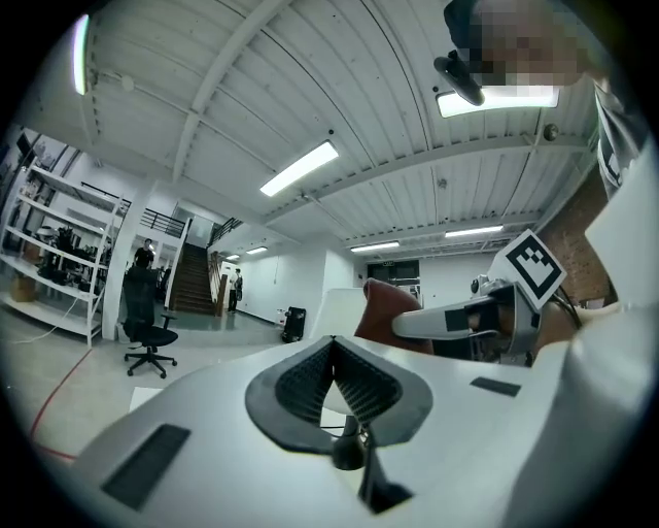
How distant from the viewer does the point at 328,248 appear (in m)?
3.745

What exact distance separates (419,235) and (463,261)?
1.771 metres

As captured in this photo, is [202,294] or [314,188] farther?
[202,294]

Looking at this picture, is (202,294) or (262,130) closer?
(262,130)

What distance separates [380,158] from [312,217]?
1872mm

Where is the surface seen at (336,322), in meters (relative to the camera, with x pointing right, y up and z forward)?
(0.007, -0.090, 0.222)

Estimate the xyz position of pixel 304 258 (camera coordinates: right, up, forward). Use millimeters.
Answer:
(-694, 78, 3974)

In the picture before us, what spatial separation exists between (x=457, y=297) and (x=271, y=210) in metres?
5.007

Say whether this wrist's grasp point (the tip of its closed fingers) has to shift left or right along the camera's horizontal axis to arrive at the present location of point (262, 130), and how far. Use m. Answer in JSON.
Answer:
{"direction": "left", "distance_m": 0.823}

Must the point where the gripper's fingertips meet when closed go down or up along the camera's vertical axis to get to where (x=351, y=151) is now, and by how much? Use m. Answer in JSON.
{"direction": "up", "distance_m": 1.433}

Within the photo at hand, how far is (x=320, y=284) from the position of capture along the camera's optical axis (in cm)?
349.1

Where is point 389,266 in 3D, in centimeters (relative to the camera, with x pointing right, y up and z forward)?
(179.1, -16.1, 458.7)

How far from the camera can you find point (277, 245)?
4.711m

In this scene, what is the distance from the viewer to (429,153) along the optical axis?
1466 mm

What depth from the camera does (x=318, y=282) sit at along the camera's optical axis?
3.542 m

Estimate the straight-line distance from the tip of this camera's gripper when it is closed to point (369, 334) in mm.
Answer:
56

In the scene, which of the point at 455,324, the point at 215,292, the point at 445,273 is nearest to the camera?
the point at 455,324

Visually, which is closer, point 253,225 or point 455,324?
point 455,324

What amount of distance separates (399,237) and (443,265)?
1.698m

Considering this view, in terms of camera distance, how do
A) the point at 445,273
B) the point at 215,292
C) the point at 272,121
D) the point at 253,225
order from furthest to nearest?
the point at 215,292 > the point at 445,273 > the point at 253,225 > the point at 272,121

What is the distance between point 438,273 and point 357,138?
12.767ft

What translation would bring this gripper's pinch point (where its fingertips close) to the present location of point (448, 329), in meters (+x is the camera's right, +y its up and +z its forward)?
(0.098, -0.008, 0.005)

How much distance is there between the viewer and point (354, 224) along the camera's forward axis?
3.417 m

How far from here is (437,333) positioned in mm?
118

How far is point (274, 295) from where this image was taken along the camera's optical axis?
4.207 metres

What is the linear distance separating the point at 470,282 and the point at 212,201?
6185mm

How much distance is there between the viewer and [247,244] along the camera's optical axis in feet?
15.575
